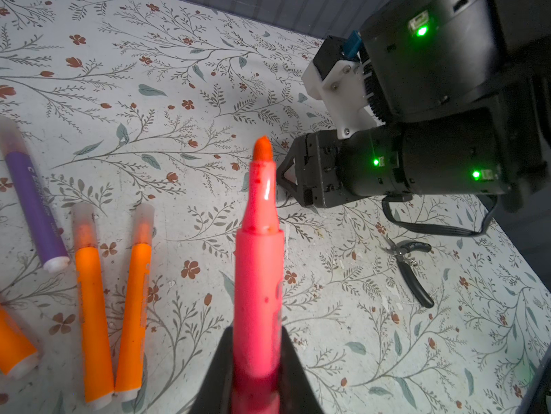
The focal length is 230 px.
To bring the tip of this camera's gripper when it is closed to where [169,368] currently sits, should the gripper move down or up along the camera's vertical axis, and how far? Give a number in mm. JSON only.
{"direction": "down", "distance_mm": 62}

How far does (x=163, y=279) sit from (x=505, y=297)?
0.537 m

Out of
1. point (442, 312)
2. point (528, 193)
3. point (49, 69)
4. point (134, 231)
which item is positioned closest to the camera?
point (528, 193)

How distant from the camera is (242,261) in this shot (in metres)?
0.065

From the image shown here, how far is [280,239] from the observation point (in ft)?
0.224

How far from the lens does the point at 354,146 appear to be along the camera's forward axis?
21.2 centimetres

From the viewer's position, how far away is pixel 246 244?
2.55 inches

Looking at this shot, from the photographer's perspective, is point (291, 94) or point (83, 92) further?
point (291, 94)

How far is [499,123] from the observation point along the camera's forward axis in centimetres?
13.5

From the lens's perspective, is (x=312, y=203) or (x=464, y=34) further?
(x=312, y=203)

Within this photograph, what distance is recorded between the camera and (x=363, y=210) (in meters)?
0.358

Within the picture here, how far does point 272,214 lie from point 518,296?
1.917ft

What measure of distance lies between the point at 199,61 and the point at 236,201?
0.224 m

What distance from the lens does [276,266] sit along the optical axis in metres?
0.067

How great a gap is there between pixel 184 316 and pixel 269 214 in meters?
0.162

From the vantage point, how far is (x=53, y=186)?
177 millimetres

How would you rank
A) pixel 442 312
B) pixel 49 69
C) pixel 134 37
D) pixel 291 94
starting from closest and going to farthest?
1. pixel 49 69
2. pixel 134 37
3. pixel 442 312
4. pixel 291 94

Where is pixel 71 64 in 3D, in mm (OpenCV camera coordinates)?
(-226, -148, 234)

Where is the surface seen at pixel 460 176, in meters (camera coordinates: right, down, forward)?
(0.114, -0.018, 0.157)

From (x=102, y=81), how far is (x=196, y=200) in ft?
0.556

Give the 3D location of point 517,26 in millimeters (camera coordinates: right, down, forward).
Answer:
(108, -76, 116)

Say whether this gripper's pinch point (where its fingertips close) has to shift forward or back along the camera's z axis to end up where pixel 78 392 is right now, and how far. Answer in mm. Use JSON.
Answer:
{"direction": "forward", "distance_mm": 42}

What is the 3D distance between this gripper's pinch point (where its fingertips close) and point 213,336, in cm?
11.5

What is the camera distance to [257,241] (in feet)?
0.211

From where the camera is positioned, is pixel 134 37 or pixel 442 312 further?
pixel 442 312

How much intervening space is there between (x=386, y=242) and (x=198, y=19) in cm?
45.5

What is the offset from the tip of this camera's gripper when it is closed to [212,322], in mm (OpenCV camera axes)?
(-45, 42, 99)
